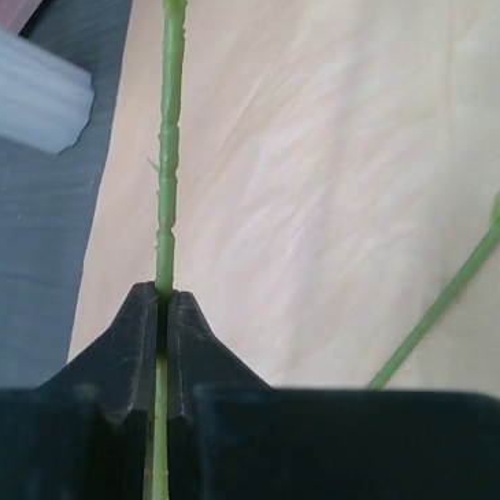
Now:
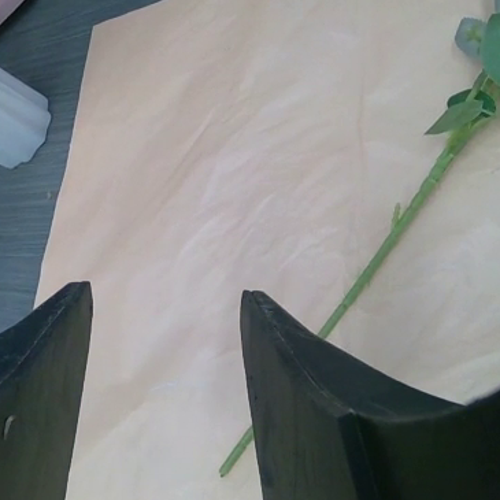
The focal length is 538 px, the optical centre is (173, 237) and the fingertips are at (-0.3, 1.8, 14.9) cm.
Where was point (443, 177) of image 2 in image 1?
out of view
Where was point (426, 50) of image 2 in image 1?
out of view
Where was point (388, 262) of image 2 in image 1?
[484, 271]
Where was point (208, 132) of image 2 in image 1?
[257, 103]
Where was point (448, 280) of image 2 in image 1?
out of view
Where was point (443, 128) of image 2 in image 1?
out of view
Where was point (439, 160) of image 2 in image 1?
out of view
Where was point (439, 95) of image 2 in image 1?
out of view
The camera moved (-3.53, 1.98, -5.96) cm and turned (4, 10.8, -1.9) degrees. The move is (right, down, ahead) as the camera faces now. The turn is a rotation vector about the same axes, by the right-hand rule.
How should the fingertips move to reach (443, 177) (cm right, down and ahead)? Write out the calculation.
In image 1: out of view, so can't triangulate
Estimated depth ≈ 29.4 cm
Right of the camera = (x - centre x) · depth / focal length = (443 - 173) · 29.4 / 538 = 14.8 cm
Down from the camera = (y - centre y) · depth / focal length = (177 - 237) · 29.4 / 538 = -3.3 cm
Offset = (right, down, depth) - fingertips = (14.8, -3.3, 29.4) - (-0.3, 1.8, 14.9) = (15.1, -5.1, 14.5) cm
Between the fingers? no
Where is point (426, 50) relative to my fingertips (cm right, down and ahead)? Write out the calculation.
In image 1: out of view, so can't triangulate
Estimated depth ≈ 32.0 cm
Right of the camera ≈ 15.2 cm
Down from the camera ≈ -11.3 cm
Offset = (right, down, depth) - fingertips = (15.2, -11.3, 32.0) - (-0.3, 1.8, 14.9) = (15.5, -13.1, 17.1) cm
Between the fingers? no
